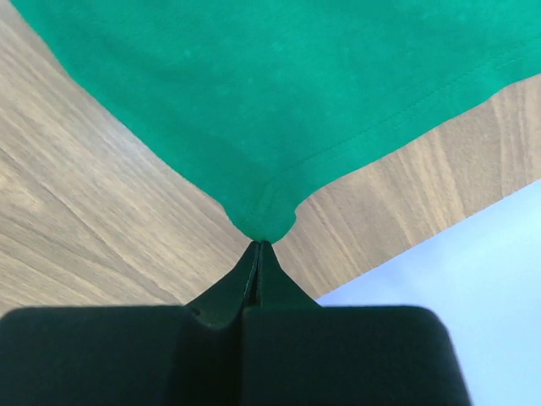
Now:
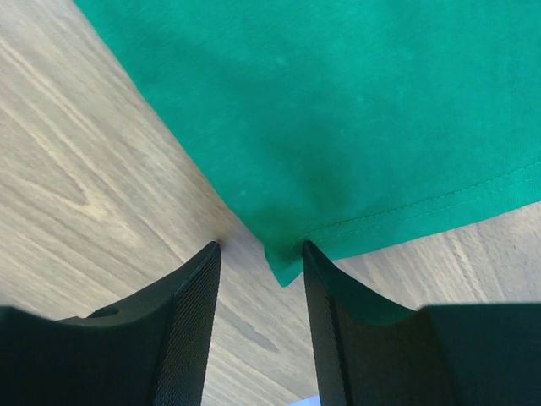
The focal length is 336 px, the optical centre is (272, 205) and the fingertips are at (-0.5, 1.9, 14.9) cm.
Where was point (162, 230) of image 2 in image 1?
[63, 194]
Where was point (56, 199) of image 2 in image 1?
out of view
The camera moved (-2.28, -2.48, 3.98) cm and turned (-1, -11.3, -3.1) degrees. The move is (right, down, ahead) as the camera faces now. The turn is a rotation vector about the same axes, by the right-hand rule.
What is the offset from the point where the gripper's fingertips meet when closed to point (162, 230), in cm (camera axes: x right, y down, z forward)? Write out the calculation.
Match in image 1: (63, 194)
Lens distortion: small
Corrected for the turn = (63, 194) rotated by (1, 11.3, 3.1) degrees = (147, 181)
Shift in y = 181 − 230 = -49 px
Pixels from centre = 181 − 205 = -24 px
Depth = (focal length × move down − pixels from centre × move ahead) ÷ shift = (336 × (-2.48) − (-24) × 3.98) ÷ (-49) = (-833.28 − (-95.52)) ÷ (-49) = -737.76 ÷ (-49) = 15.1 cm
Right of the camera = (x − centre x) × depth ÷ focal length = (162 − 272) × 15.1 ÷ 336 = -4.9 cm
Down from the camera = (y − centre y) × depth ÷ focal length = (230 − 205) × 15.1 ÷ 336 = 1.1 cm
Offset = (right, down, depth) − fingertips = (-4.9, 1.1, 15.1) − (-0.5, 1.9, 14.9) = (-4.4, -0.8, 0.2) cm
If I closed now, would that point be between the fingertips? maybe
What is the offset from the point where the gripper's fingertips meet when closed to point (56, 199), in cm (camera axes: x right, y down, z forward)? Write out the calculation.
Match in image 1: out of view, so can't triangulate
Depth by eye ≈ 14.1 cm
Right of the camera = (x − centre x) × depth ÷ focal length = (56 − 272) × 14.1 ÷ 336 = -9.1 cm
Down from the camera = (y − centre y) × depth ÷ focal length = (199 − 205) × 14.1 ÷ 336 = -0.3 cm
Offset = (right, down, depth) − fingertips = (-9.1, -0.3, 14.1) − (-0.5, 1.9, 14.9) = (-8.6, -2.2, -0.8) cm
If I closed now, would that point be between the fingertips? no
